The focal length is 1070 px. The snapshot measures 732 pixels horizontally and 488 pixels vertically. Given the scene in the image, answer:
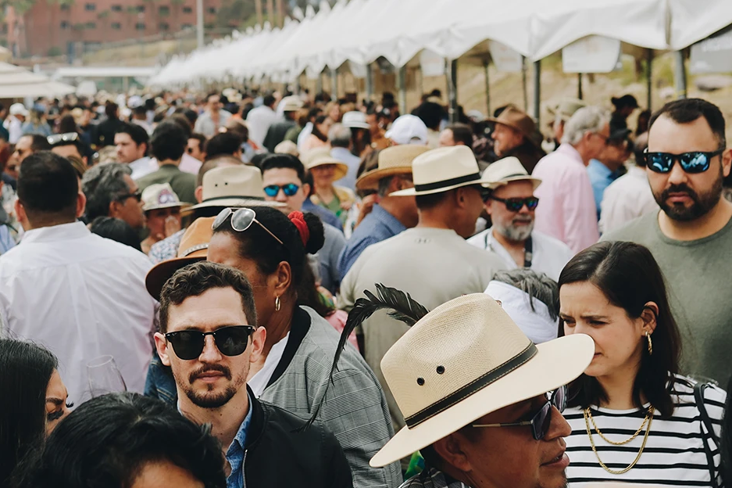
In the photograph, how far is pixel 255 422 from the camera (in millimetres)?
2902

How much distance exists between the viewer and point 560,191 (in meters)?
7.23

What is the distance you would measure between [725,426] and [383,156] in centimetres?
385

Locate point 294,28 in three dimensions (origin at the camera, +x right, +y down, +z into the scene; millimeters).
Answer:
(-2573, -7838, 38809)

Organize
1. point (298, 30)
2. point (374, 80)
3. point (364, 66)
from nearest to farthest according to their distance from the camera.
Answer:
point (364, 66), point (374, 80), point (298, 30)

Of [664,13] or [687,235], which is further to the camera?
[664,13]

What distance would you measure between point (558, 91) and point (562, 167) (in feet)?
101

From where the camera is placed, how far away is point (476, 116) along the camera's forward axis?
14.2 meters

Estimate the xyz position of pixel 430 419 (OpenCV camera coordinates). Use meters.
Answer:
(0.13, 0.38, 2.41)

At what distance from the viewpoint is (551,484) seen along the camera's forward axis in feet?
8.69

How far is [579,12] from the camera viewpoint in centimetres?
1059

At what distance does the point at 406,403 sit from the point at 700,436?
1.21m

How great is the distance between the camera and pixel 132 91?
67.7 m

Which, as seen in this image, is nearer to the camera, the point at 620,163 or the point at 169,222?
the point at 169,222

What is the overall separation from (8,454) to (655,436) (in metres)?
1.84

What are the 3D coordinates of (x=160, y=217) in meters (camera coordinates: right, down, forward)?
(-1.41, -0.18, 7.26)

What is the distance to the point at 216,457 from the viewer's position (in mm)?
2270

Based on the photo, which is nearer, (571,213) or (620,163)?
(571,213)

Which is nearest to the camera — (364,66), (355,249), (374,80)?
(355,249)

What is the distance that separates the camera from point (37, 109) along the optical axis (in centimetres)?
3941

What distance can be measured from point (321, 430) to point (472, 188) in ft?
7.52

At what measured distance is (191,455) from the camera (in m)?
2.18

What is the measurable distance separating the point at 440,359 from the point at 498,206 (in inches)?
125
